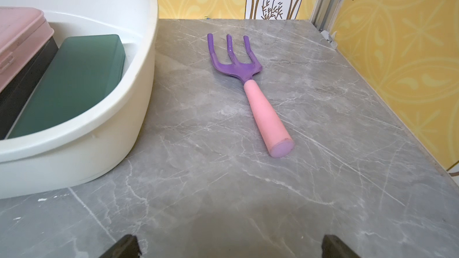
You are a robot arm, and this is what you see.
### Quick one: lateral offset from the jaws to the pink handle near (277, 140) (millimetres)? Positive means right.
+50

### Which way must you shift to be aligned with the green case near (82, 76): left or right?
left

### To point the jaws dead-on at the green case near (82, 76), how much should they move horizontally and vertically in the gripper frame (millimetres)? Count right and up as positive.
(-160, +44)

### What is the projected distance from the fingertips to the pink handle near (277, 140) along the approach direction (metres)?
0.106

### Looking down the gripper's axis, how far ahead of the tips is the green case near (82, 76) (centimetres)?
15.6

